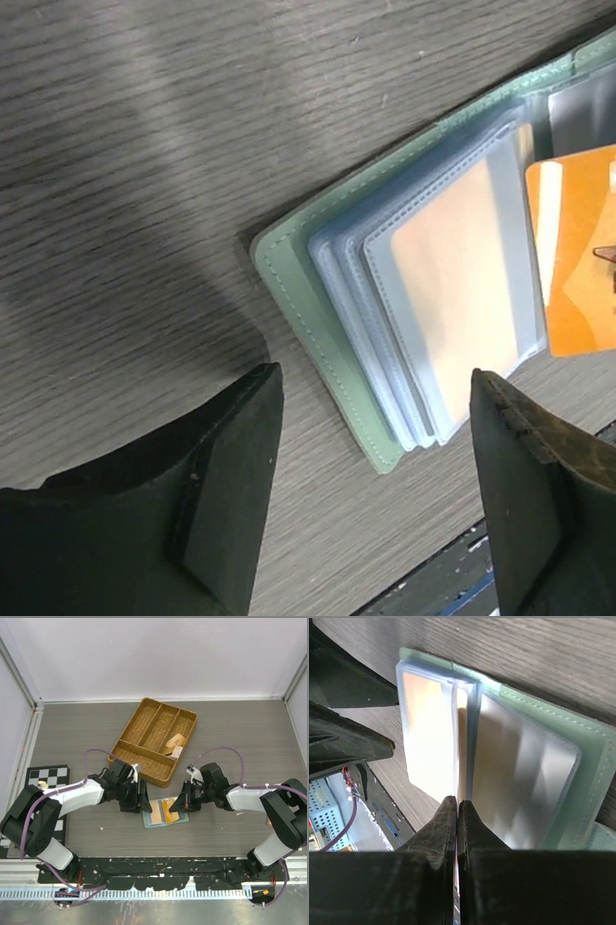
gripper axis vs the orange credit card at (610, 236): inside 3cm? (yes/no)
No.
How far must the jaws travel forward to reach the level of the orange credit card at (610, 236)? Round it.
Roughly 4cm.
